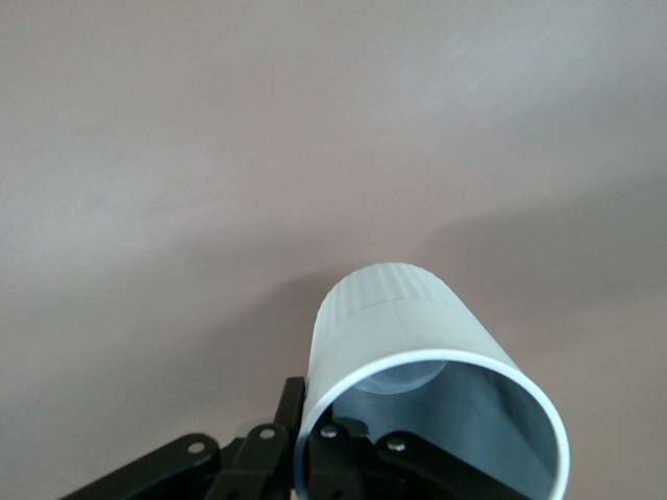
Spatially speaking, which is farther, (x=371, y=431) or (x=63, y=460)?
(x=63, y=460)

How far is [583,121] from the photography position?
10.92 inches

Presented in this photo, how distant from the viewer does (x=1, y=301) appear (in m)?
0.32

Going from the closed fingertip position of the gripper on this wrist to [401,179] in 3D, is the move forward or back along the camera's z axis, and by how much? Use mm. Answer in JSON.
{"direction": "forward", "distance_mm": 127}

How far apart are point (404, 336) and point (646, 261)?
0.27 metres

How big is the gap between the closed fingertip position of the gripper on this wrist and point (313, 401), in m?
0.04

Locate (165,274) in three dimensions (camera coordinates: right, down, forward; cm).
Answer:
(-13.1, 1.8, 30.9)

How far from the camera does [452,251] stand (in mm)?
301

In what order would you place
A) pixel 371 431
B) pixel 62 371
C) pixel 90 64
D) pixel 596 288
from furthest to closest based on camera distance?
pixel 62 371 > pixel 596 288 > pixel 90 64 > pixel 371 431

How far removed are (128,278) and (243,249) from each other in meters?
0.09

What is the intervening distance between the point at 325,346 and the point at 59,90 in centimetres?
27.4

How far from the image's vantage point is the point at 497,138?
28.2 cm

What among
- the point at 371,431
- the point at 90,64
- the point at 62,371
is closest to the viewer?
the point at 371,431

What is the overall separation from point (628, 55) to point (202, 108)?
29.2 centimetres

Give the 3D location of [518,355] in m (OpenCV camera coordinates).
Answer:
(0.144, 0.082, 0.317)

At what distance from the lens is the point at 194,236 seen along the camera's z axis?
30.4 centimetres

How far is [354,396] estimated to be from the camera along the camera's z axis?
0.22 metres

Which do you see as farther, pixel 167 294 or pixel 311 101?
pixel 167 294

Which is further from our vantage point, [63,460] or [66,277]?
[63,460]

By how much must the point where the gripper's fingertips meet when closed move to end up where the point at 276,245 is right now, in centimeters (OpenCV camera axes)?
(-3.4, -6.4, 14.1)

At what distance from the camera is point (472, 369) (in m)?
0.19

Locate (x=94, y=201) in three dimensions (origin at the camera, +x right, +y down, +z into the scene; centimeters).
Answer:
(-18.0, -3.7, 29.8)

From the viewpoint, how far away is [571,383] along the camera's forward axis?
0.32 metres

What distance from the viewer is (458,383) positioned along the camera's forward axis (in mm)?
199

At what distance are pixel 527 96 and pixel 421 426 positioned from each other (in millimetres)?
227

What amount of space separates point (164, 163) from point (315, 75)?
0.12m

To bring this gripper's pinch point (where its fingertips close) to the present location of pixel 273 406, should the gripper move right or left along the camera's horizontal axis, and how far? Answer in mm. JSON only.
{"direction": "left", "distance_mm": 41}
